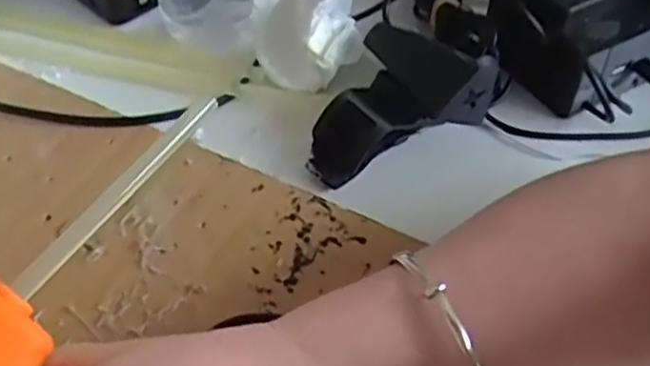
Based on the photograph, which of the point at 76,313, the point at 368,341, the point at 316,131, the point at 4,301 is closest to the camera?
the point at 4,301

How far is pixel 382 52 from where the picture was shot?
0.387 metres

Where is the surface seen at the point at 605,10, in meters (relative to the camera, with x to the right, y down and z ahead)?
(0.146, -0.090, 0.374)

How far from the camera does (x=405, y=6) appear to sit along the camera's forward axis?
0.469 metres

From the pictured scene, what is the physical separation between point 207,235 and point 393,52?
0.136 m

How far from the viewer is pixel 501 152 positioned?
0.388 metres

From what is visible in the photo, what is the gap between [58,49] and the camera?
1.457 ft

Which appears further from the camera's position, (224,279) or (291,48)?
(291,48)

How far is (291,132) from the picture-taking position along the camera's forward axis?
384 mm

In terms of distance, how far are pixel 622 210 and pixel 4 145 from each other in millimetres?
305

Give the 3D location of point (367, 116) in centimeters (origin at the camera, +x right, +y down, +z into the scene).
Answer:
(2.1, -3.3, 36.4)

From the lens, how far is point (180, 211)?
352mm

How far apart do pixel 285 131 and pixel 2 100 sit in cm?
16.1

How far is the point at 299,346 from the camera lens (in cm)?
23.8

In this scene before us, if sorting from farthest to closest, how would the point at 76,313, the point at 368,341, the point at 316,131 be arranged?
1. the point at 316,131
2. the point at 76,313
3. the point at 368,341

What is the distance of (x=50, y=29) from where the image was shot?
1.504 feet

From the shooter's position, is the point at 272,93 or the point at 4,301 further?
the point at 272,93

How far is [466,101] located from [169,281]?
0.539 ft

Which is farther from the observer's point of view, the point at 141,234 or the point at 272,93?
the point at 272,93

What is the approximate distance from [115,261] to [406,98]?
0.536ft

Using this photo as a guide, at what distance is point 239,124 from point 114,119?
6.8 cm

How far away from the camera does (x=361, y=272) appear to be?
1.079 ft

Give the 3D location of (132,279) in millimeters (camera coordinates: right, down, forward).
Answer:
(-86, 43, 327)
